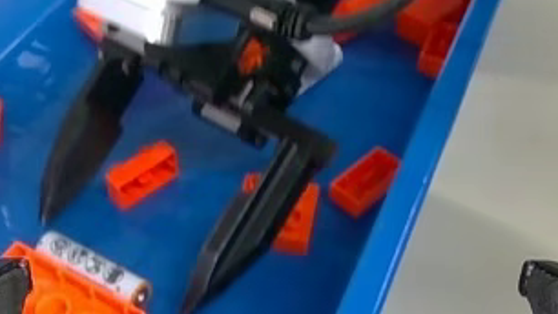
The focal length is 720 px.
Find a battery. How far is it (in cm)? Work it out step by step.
Position in the image: (62, 249)
Edges: (42, 237), (149, 297)
Apparent size = sqrt((149 - 42)**2 + (297 - 237)**2) = 123 px
Real size ~ 4.4 cm
Depth = focal length * real size / apparent size = 720 * 4.4 / 123 = 25.8 cm
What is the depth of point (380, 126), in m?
0.302
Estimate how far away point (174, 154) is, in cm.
28.4
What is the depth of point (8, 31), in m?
0.337
